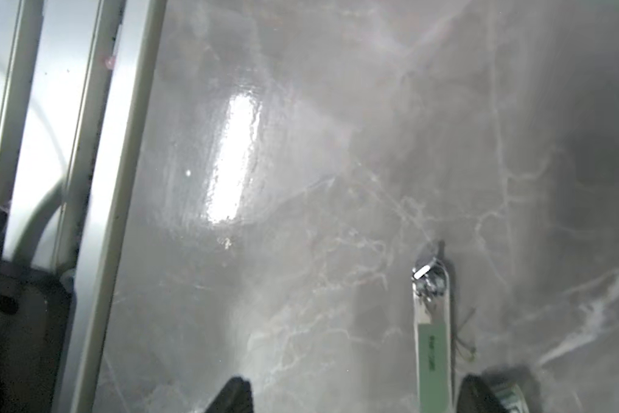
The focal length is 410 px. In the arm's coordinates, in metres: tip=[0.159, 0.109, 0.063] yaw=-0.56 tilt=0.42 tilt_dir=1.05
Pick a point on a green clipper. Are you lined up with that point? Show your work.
Green clipper: pixel (431, 356)
Where the gripper would land: (364, 301)
Offset right in the image ~ 0.025 m
Offset up in the image ~ -0.019 m
Image right, in the arm's axes = (cos(yaw), sin(yaw)) = (cos(-0.56), sin(-0.56)) = (0.847, -0.531)
Image up, in the arm's axes = (-sin(yaw), cos(yaw)) = (0.531, 0.847)
Move = offset right * image right + offset up * image up = 0.025 * (0.847, -0.531) + (-0.019) * (0.531, 0.847) = (0.011, -0.029) m
New position = tip + move = (0.159, 0.109) + (0.011, -0.029) = (0.170, 0.080) m
Distance to move = sqrt(0.011**2 + (-0.029)**2) = 0.031 m
Lined up (within 0.02 m)? 0.031 >= 0.02, so no
